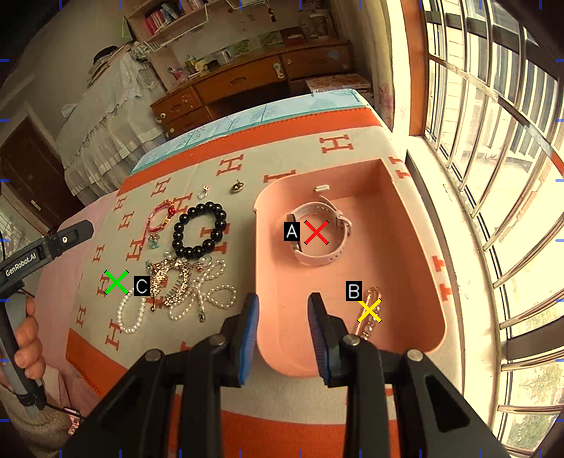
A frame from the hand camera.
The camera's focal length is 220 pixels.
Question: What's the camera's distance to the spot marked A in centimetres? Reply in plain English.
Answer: The distance from the camera to the spot marked A is 21.9 centimetres.

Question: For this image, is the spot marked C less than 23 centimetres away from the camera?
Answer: No

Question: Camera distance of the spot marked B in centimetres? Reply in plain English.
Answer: The depth of the spot marked B is 16.6 centimetres.

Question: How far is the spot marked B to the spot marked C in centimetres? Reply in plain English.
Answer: Taking depth into account, the spot marked B and the spot marked C are 38.0 centimetres apart.

